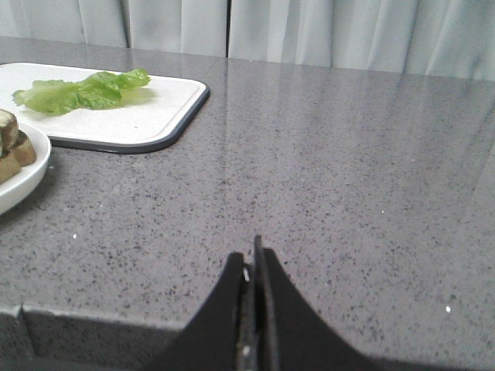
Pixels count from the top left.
Next, the distance between the white plate at pixel (14,189) and the bread slice at pixel (23,150). I need it in centimeters.
around 6.8 centimeters
What width must the gripper clear to close on the bread slice at pixel (23,150)? I need it in centimeters.
around 1.8 centimeters
Could you estimate how far the bread slice at pixel (23,150) is from the camera? I need it in centimeters.
around 30.4 centimeters
